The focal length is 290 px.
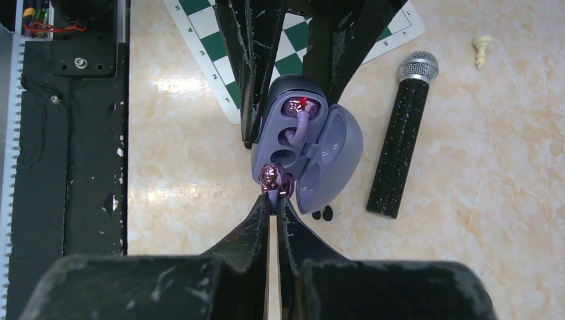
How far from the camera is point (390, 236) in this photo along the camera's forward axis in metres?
0.38

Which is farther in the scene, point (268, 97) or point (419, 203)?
point (419, 203)

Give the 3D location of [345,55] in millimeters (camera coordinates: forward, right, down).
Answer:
(130, 28, -48)

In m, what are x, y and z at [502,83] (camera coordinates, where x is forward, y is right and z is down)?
(0.444, 0.342, -0.122)

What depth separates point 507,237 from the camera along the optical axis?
1.331 feet

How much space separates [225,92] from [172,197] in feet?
0.49

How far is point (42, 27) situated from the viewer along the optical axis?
35.5 centimetres

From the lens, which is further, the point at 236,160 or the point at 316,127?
the point at 236,160

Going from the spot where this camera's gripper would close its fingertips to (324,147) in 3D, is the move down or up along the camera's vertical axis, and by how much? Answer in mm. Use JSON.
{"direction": "up", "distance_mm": 27}

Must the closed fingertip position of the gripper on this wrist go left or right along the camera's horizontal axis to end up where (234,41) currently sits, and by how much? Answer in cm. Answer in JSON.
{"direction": "left", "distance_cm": 2.2}

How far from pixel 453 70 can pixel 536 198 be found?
0.742 feet

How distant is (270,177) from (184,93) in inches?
11.01

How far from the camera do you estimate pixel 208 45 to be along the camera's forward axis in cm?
38.8

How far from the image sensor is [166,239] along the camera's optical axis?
1.132 feet

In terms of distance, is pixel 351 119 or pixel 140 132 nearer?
pixel 351 119

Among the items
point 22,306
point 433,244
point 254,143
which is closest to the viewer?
point 254,143

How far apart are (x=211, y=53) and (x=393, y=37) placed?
0.27 m

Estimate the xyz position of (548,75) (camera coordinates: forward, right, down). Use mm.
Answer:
(459, 427, -139)

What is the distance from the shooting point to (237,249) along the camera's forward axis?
8.0 centimetres

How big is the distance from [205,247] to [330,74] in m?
0.28

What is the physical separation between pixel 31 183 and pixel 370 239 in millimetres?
415

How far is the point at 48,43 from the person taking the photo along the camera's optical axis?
35.4 centimetres

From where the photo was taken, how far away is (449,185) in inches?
15.97

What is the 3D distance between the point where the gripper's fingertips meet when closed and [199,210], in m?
0.23

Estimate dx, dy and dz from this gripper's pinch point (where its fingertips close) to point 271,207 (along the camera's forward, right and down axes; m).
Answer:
(-0.019, -0.001, 0.000)

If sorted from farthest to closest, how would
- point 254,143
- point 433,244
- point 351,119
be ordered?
point 433,244 → point 254,143 → point 351,119

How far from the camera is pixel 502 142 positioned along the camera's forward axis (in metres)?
0.43
